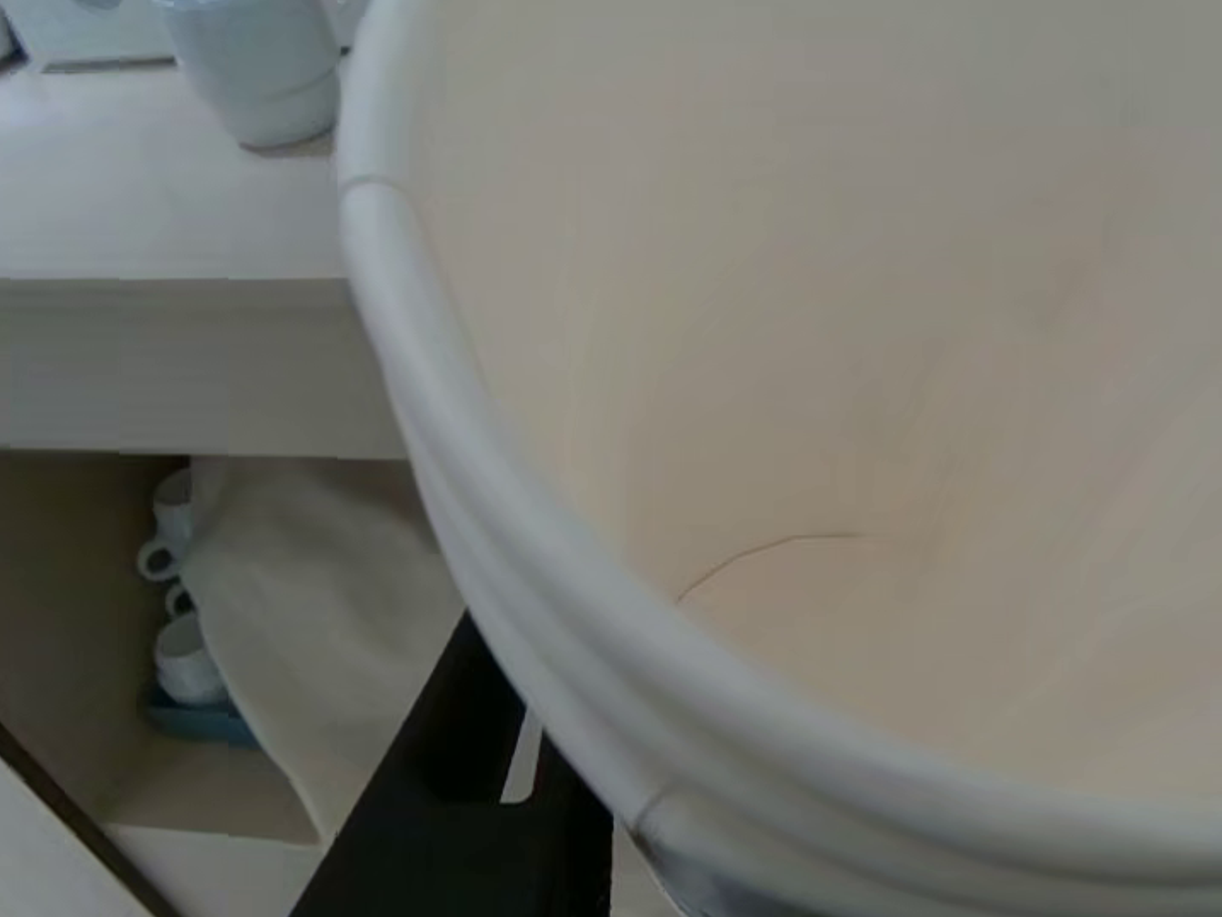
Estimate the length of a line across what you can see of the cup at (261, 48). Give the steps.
True span ≈ 7.4 cm
Opposite edges: (186, 76), (330, 24)
Span in the image = sqrt((330 - 186)^2 + (76 - 24)^2) = 153 px
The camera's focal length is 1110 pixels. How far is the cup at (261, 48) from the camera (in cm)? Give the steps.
Depth = focal length * true span / span in the image = 1110 * 7.4 / 153 = 53.7 cm
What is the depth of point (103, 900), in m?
0.93
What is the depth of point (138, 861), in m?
0.91
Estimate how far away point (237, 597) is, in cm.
82.9
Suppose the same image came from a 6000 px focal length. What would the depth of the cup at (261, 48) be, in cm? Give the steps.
Depth = focal length * true span / span in the image = 6000 * 7.4 / 153 = 290.2 cm
